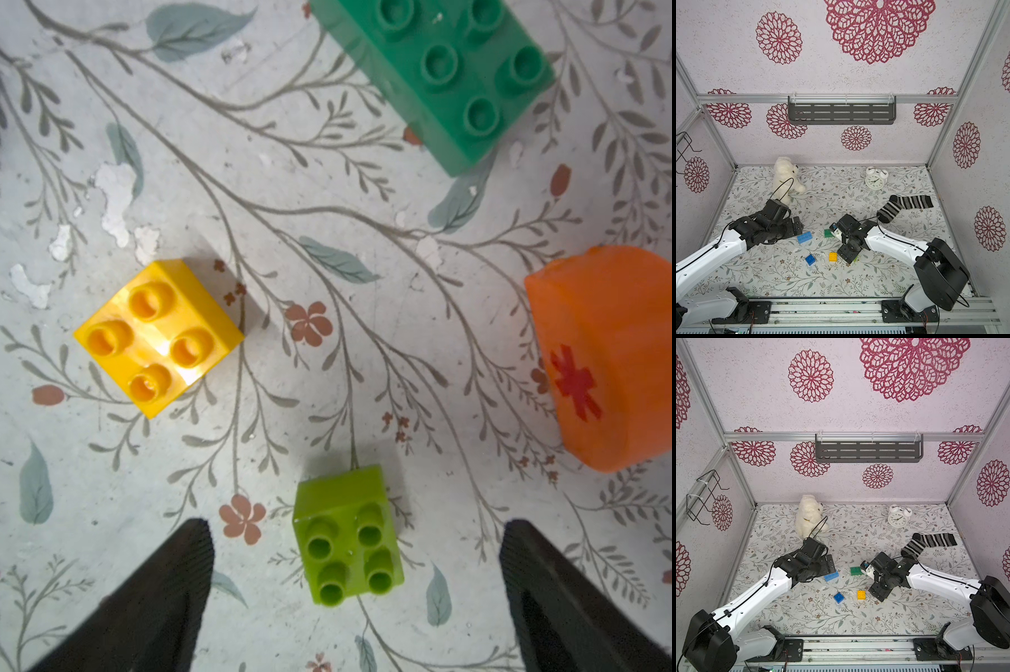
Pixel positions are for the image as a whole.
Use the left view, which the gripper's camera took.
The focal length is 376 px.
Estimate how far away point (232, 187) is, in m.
0.120
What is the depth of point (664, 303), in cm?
10.2
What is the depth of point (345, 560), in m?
0.124
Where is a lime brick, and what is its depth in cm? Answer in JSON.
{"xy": [345, 535], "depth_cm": 12.3}
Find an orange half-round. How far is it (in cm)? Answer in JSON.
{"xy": [636, 355], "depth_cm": 9.9}
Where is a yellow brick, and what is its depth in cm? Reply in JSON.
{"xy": [158, 337], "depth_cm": 10.8}
